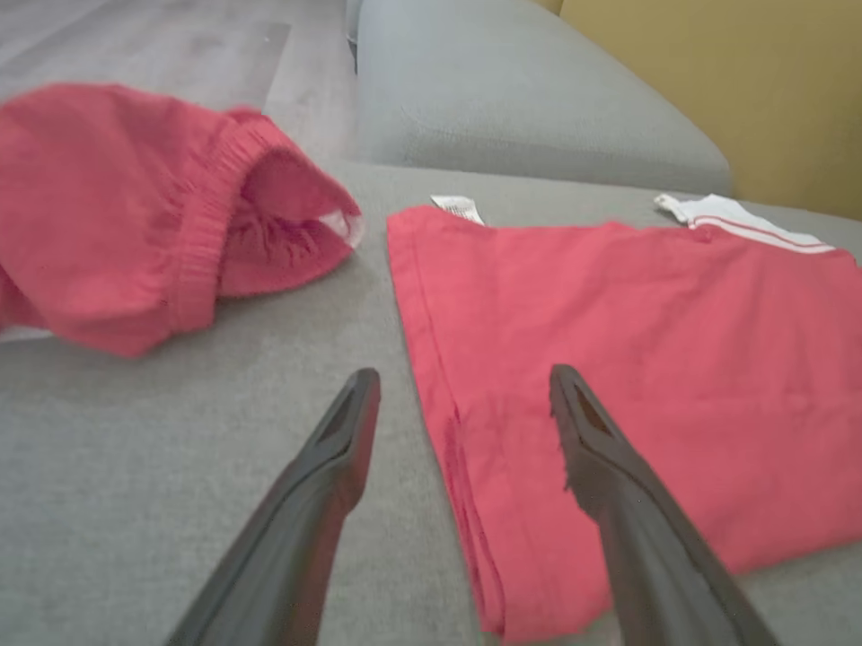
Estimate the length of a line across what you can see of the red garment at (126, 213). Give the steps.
True size ≈ 10.6 cm
Edge pixels: (112, 351), (139, 92)
Apparent size = √((139 - 112)² + (351 - 92)²) = 260 px
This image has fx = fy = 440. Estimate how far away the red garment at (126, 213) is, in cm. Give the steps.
Depth = focal length · true size / apparent size = 440 · 10.6 / 260 = 17.9 cm
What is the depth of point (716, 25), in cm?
78.1
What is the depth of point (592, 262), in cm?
29.5
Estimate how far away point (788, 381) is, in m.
0.25
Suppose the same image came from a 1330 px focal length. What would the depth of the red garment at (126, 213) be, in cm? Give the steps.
Depth = focal length · true size / apparent size = 1330 · 10.6 / 260 = 54.2 cm
